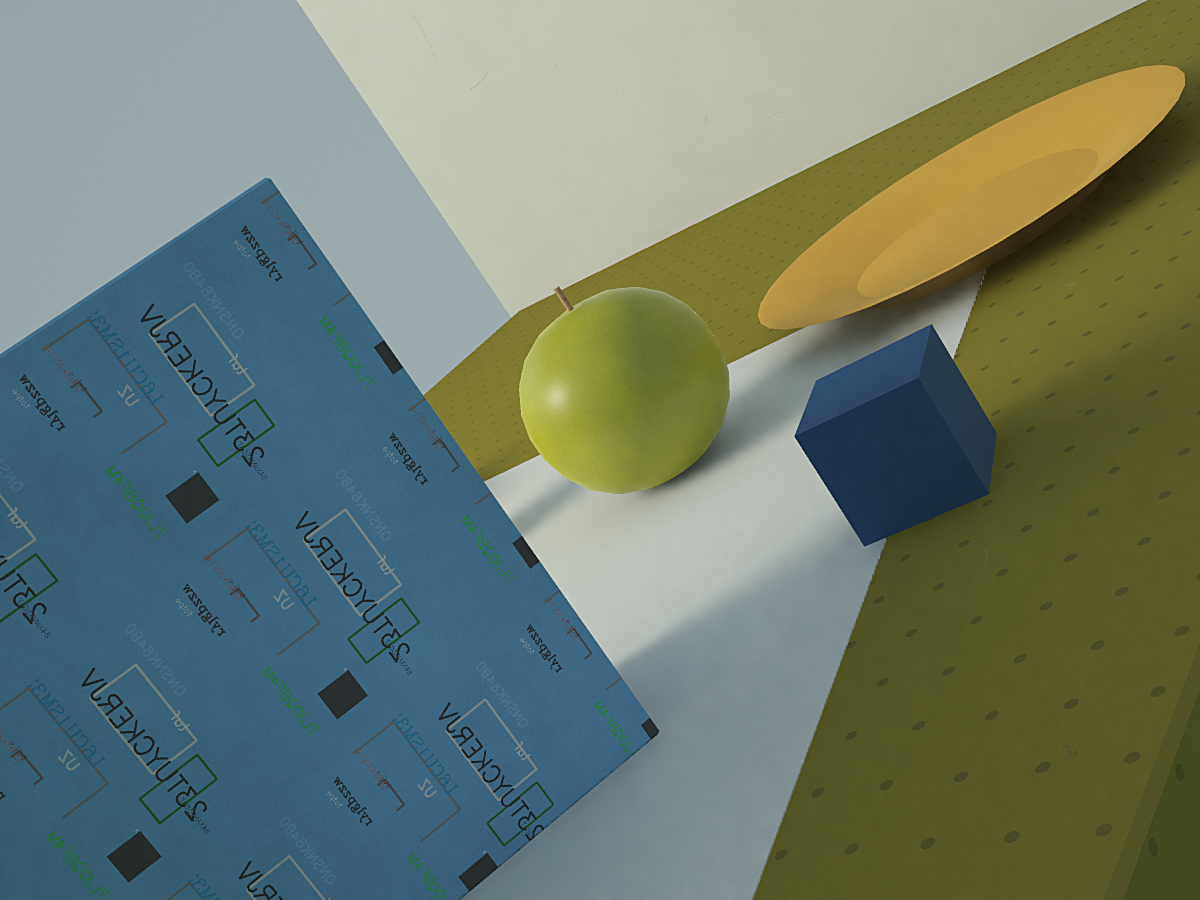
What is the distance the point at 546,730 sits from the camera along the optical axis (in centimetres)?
38.4

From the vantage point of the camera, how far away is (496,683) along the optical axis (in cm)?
37.9

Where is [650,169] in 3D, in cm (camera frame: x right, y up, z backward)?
(3.7, 20.3, -108.4)

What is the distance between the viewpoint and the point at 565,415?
1.805ft

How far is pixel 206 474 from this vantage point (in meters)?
0.352

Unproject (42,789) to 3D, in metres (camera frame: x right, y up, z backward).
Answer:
(-0.128, -0.078, -0.344)

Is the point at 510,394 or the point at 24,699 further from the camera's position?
the point at 510,394

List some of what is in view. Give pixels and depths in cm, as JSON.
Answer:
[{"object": "plate", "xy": [973, 201], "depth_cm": 66.3}]

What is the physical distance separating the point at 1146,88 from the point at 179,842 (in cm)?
48.0

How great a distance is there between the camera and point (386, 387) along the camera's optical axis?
365mm

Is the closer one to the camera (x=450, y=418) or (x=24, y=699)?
(x=24, y=699)

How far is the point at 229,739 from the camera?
357 millimetres

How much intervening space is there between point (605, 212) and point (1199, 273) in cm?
70.9

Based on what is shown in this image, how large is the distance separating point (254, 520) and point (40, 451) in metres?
0.051

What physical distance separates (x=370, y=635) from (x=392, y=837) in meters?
0.051

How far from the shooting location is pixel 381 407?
36.5 cm

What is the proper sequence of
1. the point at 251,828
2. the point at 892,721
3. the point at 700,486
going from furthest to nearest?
the point at 700,486
the point at 251,828
the point at 892,721

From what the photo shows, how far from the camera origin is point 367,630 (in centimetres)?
36.7
